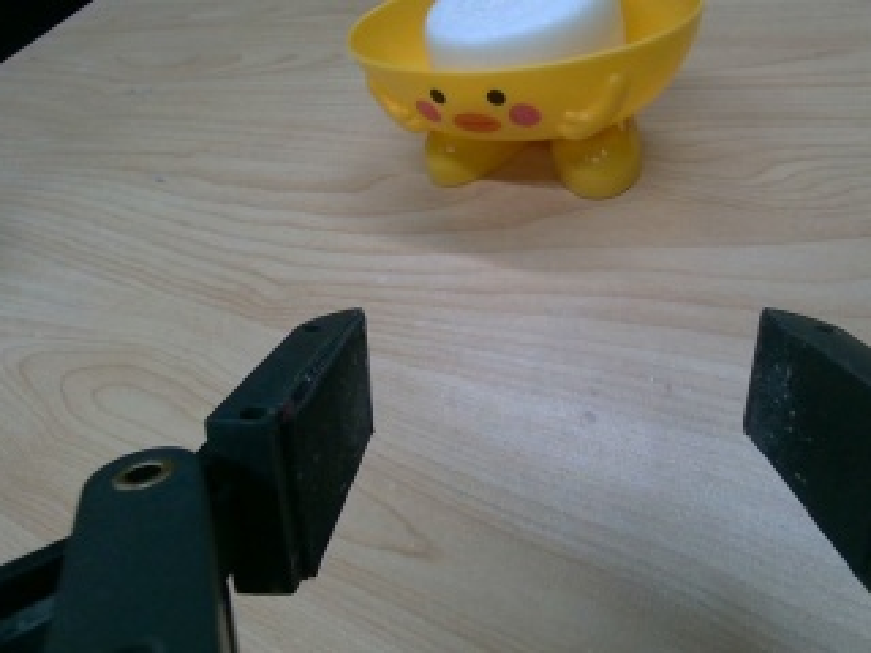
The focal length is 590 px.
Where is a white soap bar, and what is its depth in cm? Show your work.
Position in the image: (480, 34)
Endpoints: (425, 35), (621, 35)
Apparent size = 621 - 425 = 196 px
Actual size ~ 6.1 cm
Depth = focal length * actual size / apparent size = 590 * 6.1 / 196 = 18.4 cm
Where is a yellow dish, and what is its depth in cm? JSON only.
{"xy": [570, 102], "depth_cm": 17.7}
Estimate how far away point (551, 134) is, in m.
0.192
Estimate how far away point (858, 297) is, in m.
0.162
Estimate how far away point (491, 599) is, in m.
0.138
